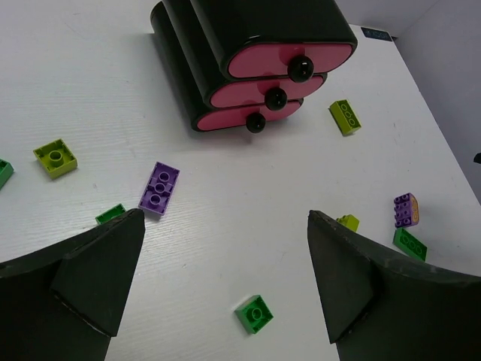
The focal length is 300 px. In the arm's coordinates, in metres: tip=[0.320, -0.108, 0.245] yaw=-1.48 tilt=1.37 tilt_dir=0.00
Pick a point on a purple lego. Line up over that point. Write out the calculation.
Purple lego: pixel (158, 193)
Where the gripper would land: (150, 279)
Offset right in the picture ≈ -0.006 m, ignoring height (the point only appears right of the landing spot because of the viewpoint)
Offset up in the picture ≈ 0.098 m
Picture right, in the arm's axes = (cos(yaw), sin(yaw)) = (cos(-1.48), sin(-1.48)) = (0.091, -0.996)
Picture up, in the arm's axes = (-sin(yaw), cos(yaw)) = (0.996, 0.091)
Move = offset right * picture right + offset up * picture up = -0.006 * (0.091, -0.996) + 0.098 * (0.996, 0.091) = (0.097, 0.015) m
Target = tip + move = (0.320, -0.108) + (0.097, 0.015) = (0.417, -0.093) m
Length of the move = sqrt(0.097^2 + 0.015^2) = 0.098 m
Lined up to begin with (within 0.02 m)? 0.098 >= 0.02, so no
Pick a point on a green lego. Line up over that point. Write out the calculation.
Green lego: pixel (254, 315)
Where the gripper would land: (150, 279)
Offset right in the picture ≈ 0.128 m
Offset up in the picture ≈ -0.036 m
Picture right, in the arm's axes = (cos(yaw), sin(yaw)) = (cos(-1.48), sin(-1.48)) = (0.091, -0.996)
Picture up, in the arm's axes = (-sin(yaw), cos(yaw)) = (0.996, 0.091)
Move = offset right * picture right + offset up * picture up = 0.128 * (0.091, -0.996) + (-0.036) * (0.996, 0.091) = (-0.024, -0.131) m
Target = tip + move = (0.320, -0.108) + (-0.024, -0.131) = (0.296, -0.239) m
Length of the move = sqrt((-0.024)^2 + (-0.131)^2) = 0.133 m
Lined up to begin with (within 0.02 m)? 0.133 >= 0.02, so no
